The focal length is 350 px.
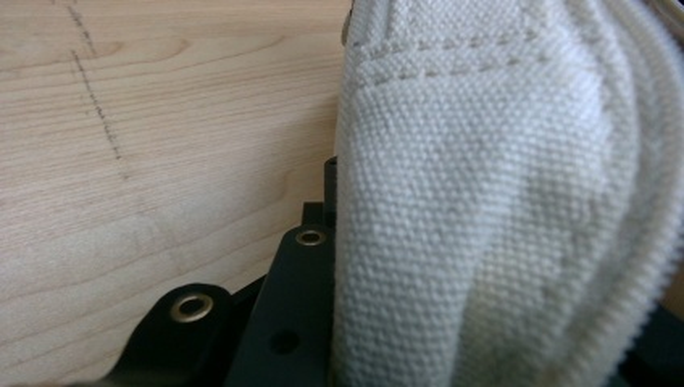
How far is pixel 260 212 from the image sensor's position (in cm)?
16.6

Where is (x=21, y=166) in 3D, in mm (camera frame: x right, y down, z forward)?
(-124, -10, 134)

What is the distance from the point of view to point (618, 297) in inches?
2.06

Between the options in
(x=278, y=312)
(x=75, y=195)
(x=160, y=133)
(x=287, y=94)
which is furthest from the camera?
(x=287, y=94)

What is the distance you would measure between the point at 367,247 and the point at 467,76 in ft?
0.115

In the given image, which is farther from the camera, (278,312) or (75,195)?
(75,195)

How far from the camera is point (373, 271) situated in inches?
2.26

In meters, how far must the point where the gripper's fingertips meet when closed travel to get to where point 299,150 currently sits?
0.093

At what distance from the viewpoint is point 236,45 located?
213 mm

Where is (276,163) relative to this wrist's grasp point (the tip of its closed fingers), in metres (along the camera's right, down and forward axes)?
(-0.044, -0.018, 0.072)

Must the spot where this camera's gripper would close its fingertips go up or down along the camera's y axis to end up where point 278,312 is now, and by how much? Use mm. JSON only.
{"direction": "down", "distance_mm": 19}

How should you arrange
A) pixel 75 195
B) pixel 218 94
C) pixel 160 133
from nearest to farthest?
1. pixel 75 195
2. pixel 160 133
3. pixel 218 94

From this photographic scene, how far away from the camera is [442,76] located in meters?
0.063

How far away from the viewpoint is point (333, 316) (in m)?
0.062

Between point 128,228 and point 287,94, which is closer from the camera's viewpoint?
point 128,228

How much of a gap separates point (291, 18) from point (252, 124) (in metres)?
0.106

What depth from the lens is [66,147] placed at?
14.4cm

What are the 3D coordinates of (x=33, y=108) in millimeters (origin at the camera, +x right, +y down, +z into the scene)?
(-130, -36, 146)

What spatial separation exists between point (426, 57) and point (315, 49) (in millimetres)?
196

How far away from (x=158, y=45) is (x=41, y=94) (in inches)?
2.43

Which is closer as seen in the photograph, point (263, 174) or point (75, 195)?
point (75, 195)

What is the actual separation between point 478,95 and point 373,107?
0.018 meters

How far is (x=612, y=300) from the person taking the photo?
0.053 metres

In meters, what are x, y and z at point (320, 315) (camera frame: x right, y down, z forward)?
(-0.004, 0.022, 0.062)

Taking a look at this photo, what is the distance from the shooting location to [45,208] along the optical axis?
0.131 meters

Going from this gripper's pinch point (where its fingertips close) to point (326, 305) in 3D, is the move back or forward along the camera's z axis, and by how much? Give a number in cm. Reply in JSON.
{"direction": "back", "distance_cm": 4.7}

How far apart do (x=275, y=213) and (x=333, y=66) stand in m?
0.123
